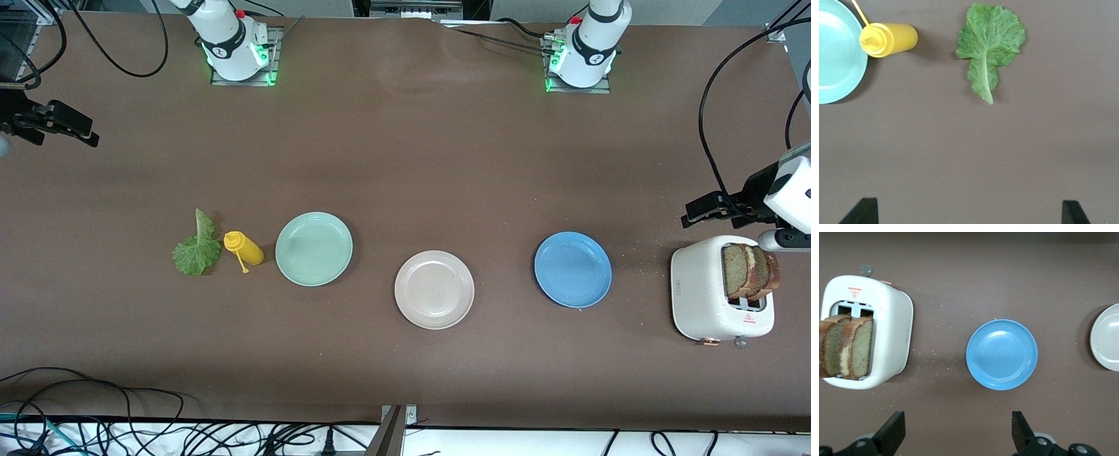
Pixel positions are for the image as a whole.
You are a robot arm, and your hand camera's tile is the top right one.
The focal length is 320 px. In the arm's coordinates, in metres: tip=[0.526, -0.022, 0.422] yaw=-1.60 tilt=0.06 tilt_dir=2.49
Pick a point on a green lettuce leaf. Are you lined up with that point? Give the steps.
Green lettuce leaf: pixel (990, 44)
Going straight down, the gripper lands at: (993, 89)
Gap right in the image ≈ -0.003 m
Gap up in the image ≈ 0.083 m
Image right, in the arm's axes = (cos(yaw), sin(yaw)) = (cos(-1.60), sin(-1.60)) = (-0.029, -1.000)
Image up, in the arm's axes = (-sin(yaw), cos(yaw)) = (1.000, -0.029)
Move = gap right × image right + gap up × image up = -0.003 × (-0.029, -1.000) + 0.083 × (1.000, -0.029) = (0.083, 0.001) m
Goal = tip + move = (0.526, -0.022) + (0.083, 0.001) = (0.609, -0.021) m
Length of the move = √(0.083² + 0.001²) = 0.083 m
Lined up (within 0.02 m)? 0.083 ≥ 0.02, so no
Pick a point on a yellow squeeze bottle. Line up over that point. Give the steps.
Yellow squeeze bottle: pixel (890, 38)
Going straight down, the gripper lands at: (993, 89)
Gap right in the image ≈ -0.137 m
Gap up in the image ≈ 0.093 m
Image right, in the arm's axes = (cos(yaw), sin(yaw)) = (cos(-1.60), sin(-1.60)) = (-0.029, -1.000)
Image up, in the arm's axes = (-sin(yaw), cos(yaw)) = (1.000, -0.029)
Move = gap right × image right + gap up × image up = -0.137 × (-0.029, -1.000) + 0.093 × (1.000, -0.029) = (0.097, 0.134) m
Goal = tip + move = (0.526, -0.022) + (0.097, 0.134) = (0.623, 0.112) m
Length of the move = √(0.097² + 0.134²) = 0.165 m
Already lined up (within 0.02 m)? 0.165 ≥ 0.02, so no
